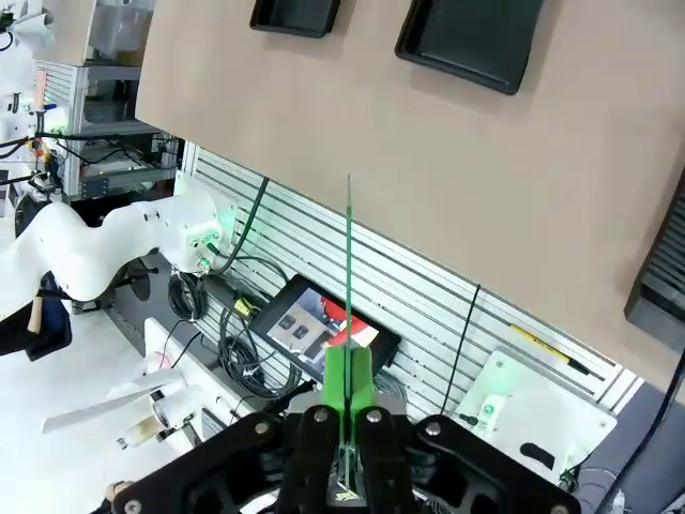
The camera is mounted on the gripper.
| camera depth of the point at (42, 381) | 2.388 meters. |
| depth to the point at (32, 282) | 0.542 meters. |
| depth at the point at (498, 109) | 0.357 meters. |
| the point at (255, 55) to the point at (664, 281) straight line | 0.604 meters. |
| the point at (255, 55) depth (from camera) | 0.508 meters. |
